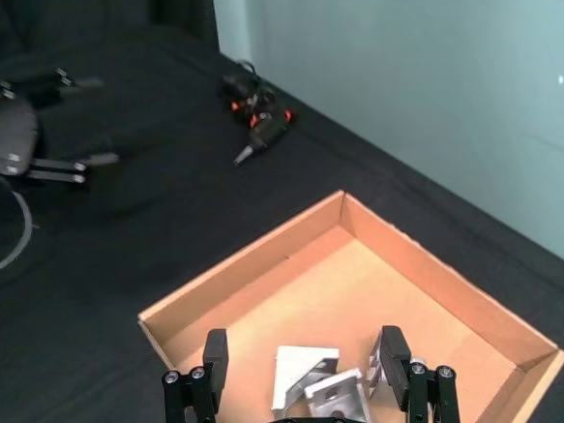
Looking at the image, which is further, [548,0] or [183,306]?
[548,0]

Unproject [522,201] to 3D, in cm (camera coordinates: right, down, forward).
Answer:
(40.6, -1.6, 64.4)

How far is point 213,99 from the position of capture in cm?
53.0

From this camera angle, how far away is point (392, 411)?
253 mm

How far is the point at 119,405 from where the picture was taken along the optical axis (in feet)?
0.83

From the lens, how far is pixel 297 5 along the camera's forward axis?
0.84 metres

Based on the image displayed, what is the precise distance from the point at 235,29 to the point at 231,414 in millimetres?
977

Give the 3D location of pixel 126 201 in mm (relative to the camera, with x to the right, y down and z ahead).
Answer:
(-159, -10, 385)

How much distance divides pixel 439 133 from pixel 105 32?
0.65m

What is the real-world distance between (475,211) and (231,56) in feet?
2.81

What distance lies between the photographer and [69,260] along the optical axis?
13.05 inches

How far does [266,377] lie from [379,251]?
0.485 feet

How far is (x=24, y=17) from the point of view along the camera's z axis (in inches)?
26.18

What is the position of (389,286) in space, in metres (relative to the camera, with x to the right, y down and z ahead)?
(0.091, 0.063, 0.325)

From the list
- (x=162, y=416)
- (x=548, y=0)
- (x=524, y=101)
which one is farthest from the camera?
(x=524, y=101)

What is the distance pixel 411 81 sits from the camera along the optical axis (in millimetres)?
703

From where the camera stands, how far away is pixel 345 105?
0.87m

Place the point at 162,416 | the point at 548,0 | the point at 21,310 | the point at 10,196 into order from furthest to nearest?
the point at 548,0, the point at 10,196, the point at 21,310, the point at 162,416

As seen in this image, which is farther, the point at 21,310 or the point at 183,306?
the point at 21,310

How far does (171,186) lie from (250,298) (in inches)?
6.42

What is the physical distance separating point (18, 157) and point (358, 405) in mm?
283

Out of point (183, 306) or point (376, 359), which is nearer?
point (376, 359)

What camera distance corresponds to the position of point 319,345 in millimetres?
285
